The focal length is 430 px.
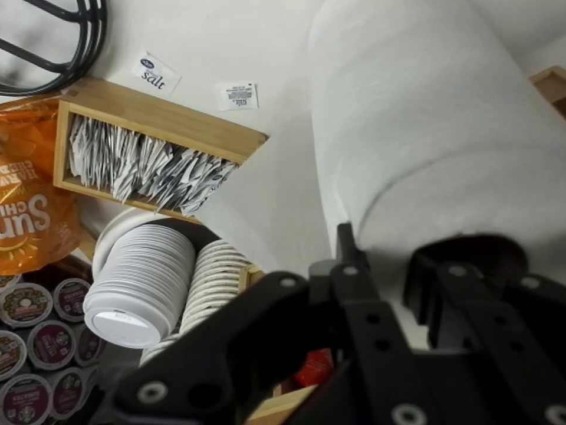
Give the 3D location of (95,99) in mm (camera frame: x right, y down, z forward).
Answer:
(-161, -97, 378)

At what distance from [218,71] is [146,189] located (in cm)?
12.9

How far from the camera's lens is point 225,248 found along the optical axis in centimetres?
49.4

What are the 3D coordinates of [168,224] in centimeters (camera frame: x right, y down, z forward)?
(-12.8, 1.3, 49.2)

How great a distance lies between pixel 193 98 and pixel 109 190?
0.118 metres

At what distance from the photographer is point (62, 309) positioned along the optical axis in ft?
1.625

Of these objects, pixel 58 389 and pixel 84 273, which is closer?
pixel 58 389

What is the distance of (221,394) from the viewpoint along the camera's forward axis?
0.279 feet

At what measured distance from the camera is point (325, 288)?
0.127 meters

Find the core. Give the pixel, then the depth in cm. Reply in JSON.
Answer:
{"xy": [487, 251], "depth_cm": 14.3}

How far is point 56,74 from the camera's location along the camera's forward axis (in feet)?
1.327

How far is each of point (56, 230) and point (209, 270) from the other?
6.11 inches

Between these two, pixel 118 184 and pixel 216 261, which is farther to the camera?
pixel 216 261

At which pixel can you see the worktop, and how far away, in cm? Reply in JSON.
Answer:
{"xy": [248, 35], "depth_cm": 39.0}

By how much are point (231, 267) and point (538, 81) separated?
0.362 meters

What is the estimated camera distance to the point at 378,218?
0.140 metres

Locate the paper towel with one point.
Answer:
(448, 159)

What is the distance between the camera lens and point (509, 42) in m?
0.398

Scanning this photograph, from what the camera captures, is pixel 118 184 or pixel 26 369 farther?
pixel 26 369

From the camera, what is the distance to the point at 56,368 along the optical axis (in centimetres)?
45.6
